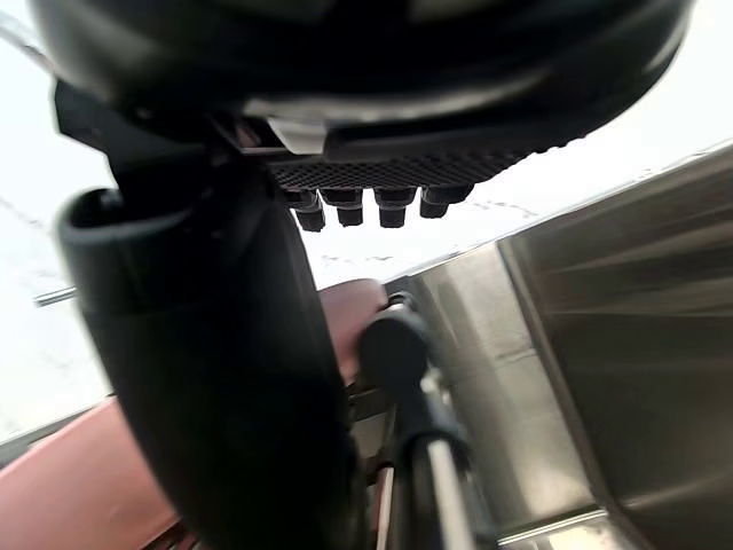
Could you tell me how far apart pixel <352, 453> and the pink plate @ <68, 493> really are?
0.085 m

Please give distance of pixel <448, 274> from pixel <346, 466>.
0.156 m

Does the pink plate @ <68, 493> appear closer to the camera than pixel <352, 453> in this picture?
no

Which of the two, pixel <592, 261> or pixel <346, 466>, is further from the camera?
pixel <592, 261>

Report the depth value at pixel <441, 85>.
0.047 m

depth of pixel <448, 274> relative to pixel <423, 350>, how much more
0.104 m

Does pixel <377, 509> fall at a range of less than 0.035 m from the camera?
no

